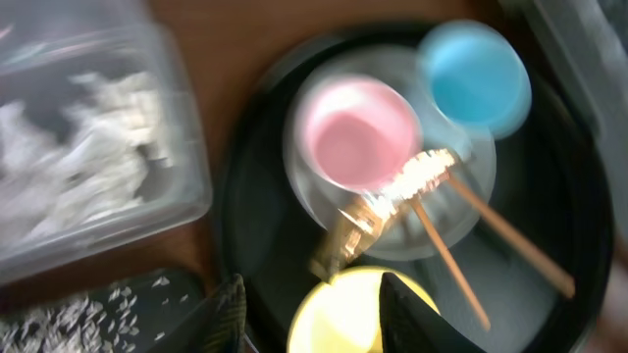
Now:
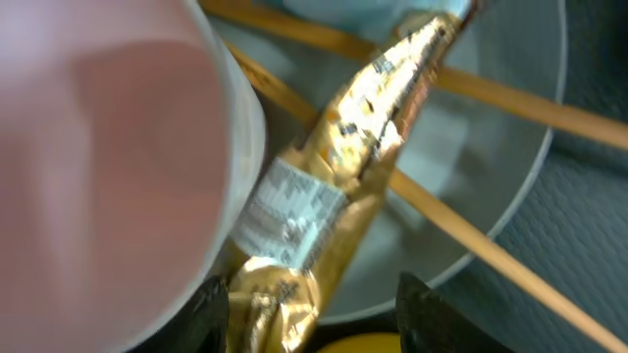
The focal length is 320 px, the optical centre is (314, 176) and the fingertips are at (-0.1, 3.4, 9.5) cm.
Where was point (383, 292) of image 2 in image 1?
[392, 254]
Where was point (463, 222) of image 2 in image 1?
[439, 237]
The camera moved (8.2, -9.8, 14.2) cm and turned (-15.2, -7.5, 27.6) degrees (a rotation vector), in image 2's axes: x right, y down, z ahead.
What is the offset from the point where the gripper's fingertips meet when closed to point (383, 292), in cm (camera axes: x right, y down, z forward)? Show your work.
Same point in image 1: (392, 254)
Lens distortion: small
Corrected for the turn = (392, 254) rotated by (15.2, 7.5, -27.6) degrees = (444, 116)
Parallax in y = 116 − 292 = -176 px
Pixels from centre = 116 − 176 = -60 px
Depth = (focal length × move down − pixels from centre × move ahead) / parallax = (320 × (-9.8) − (-60) × 14.2) / (-176) = (-3136 − (-852)) / (-176) = -2284 / (-176) = 13.0 cm
Right of the camera = (x − centre x) × depth / focal length = (383 − 314) × 13.0 / 320 = 2.8 cm
Down from the camera = (y − centre y) × depth / focal length = (292 − 176) × 13.0 / 320 = 4.7 cm
From the fingertips = (right, down, depth) − fingertips = (2.8, 4.7, 13.0) − (-0.1, 3.4, 9.5) = (2.9, 1.3, 3.5) cm
Between the fingers? no
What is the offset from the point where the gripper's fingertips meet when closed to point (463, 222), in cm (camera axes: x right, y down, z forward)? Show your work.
Same point in image 1: (439, 237)
Lens distortion: small
Corrected for the turn = (439, 237) rotated by (15.2, 7.5, -27.6) degrees = (485, 75)
Parallax in y = 75 − 222 = -147 px
Pixels from centre = 75 − 176 = -101 px
Depth = (focal length × move down − pixels from centre × move ahead) / parallax = (320 × (-9.8) − (-101) × 14.2) / (-147) = (-3136 − (-1434.2)) / (-147) = -1701.8 / (-147) = 11.6 cm
Right of the camera = (x − centre x) × depth / focal length = (463 − 314) × 11.6 / 320 = 5.4 cm
Down from the camera = (y − centre y) × depth / focal length = (222 − 176) × 11.6 / 320 = 1.7 cm
From the fingertips = (right, down, depth) − fingertips = (5.4, 1.7, 11.6) − (-0.1, 3.4, 9.5) = (5.5, -1.7, 2.1) cm
Between the fingers? no
